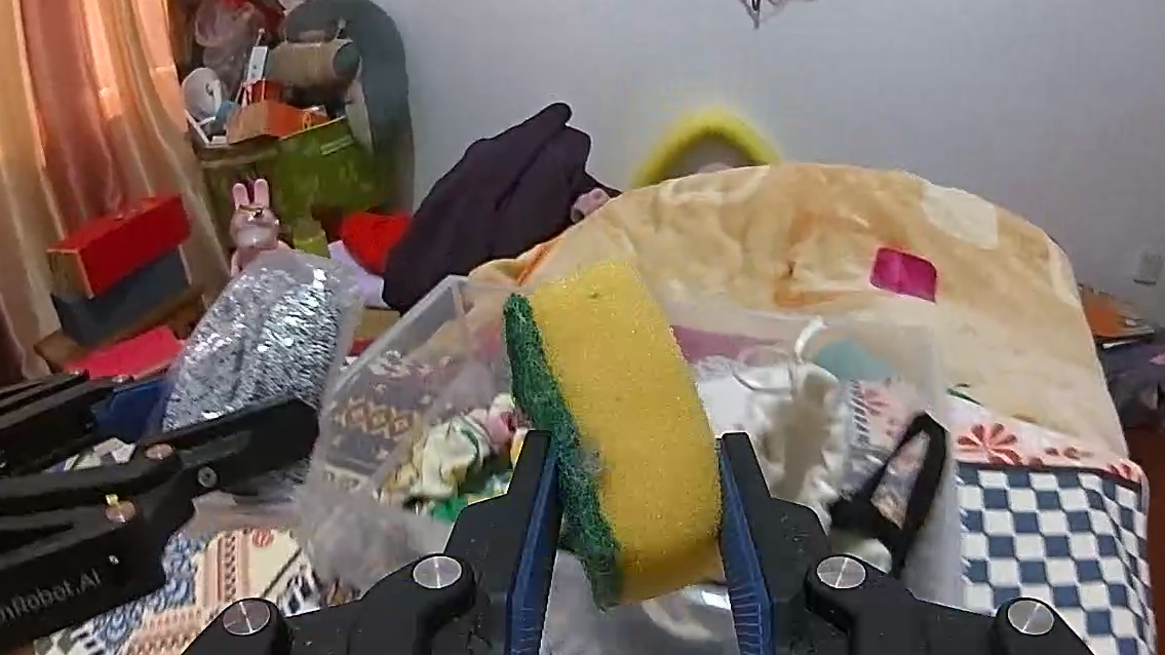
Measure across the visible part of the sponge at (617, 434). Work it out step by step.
Physical size ≈ 2.8 cm
Opposite edges: (557, 454), (703, 406)
Apparent size = sqrt((703 - 557)^2 + (454 - 406)^2) = 154 px
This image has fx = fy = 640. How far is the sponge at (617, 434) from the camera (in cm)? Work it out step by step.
Depth = focal length * physical size / apparent size = 640 * 2.8 / 154 = 11.6 cm
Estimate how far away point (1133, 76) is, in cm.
114.7
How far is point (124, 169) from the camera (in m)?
1.34
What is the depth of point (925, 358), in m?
0.26
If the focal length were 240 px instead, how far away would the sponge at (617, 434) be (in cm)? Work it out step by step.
Depth = focal length * physical size / apparent size = 240 * 2.8 / 154 = 4.4 cm
